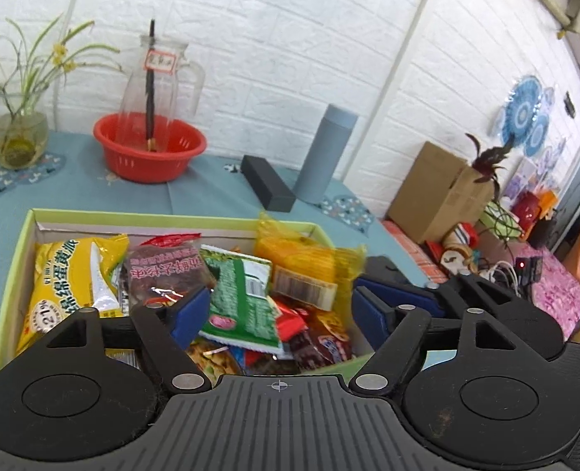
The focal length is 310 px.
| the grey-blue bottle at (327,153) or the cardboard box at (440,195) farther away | The cardboard box. |
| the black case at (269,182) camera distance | 52.2 cm. |
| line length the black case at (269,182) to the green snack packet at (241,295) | 34.6 cm. |
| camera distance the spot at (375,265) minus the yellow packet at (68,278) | 30.6 cm. |
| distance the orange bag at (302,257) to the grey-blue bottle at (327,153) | 33.3 cm. |
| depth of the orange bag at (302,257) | 25.1 cm. |
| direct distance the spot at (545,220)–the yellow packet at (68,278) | 203.5 cm. |
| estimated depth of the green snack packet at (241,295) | 20.2 cm. |
